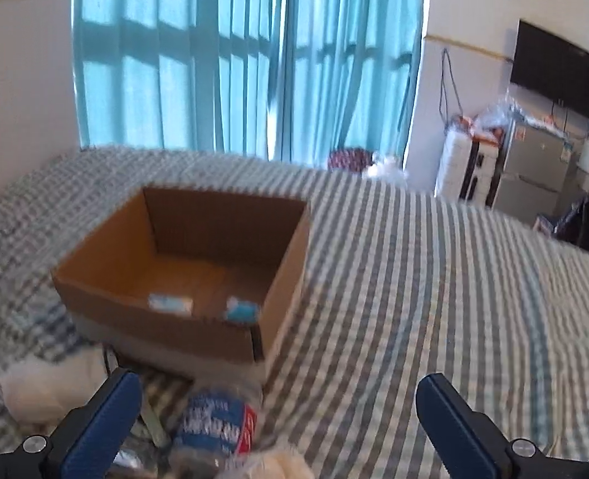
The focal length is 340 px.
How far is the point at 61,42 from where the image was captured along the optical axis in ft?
2.09

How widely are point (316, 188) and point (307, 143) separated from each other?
6.185 ft

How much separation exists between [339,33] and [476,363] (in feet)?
7.32

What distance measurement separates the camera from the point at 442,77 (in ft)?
5.93

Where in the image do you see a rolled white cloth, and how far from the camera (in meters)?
(52, 386), 0.223 meters

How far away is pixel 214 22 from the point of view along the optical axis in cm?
128.0

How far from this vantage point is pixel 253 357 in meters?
0.25

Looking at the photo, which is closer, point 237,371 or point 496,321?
point 237,371

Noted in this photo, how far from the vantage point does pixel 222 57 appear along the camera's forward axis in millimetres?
1461

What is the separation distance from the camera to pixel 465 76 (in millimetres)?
1746

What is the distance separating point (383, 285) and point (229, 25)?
1.56 meters

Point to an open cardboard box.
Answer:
(169,317)

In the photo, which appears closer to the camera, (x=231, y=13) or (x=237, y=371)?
(x=237, y=371)

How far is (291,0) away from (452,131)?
4.331 ft

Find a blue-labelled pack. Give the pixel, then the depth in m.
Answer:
[219, 425], 0.219 m

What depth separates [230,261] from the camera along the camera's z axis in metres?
0.44

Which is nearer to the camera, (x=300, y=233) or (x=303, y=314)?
(x=300, y=233)

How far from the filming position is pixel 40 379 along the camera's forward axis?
22.0 centimetres

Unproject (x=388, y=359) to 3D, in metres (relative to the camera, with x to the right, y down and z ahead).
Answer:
(0.095, 0.118, 0.320)

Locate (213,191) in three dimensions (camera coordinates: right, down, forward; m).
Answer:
(-0.093, -0.057, 0.390)
